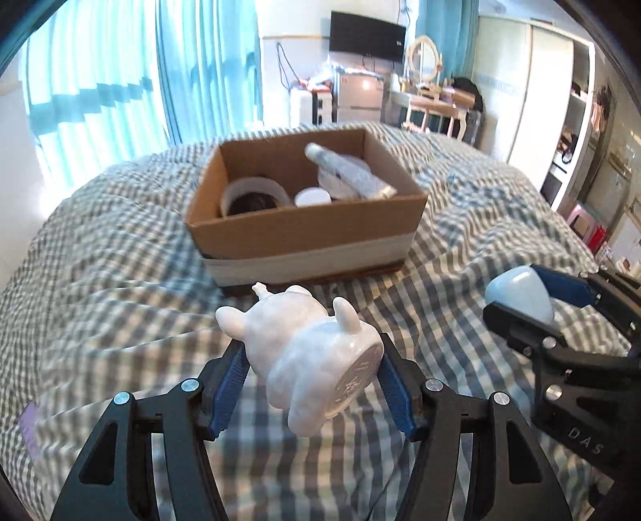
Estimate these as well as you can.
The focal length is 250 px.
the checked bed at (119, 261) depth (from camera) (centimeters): 21.0
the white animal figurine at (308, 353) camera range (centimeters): 8.0
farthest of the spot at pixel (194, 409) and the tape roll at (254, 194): tape roll at (254, 194)
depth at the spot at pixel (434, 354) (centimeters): 20.3
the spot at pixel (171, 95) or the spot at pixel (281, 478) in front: spot at pixel (281, 478)
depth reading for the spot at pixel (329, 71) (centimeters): 146.1
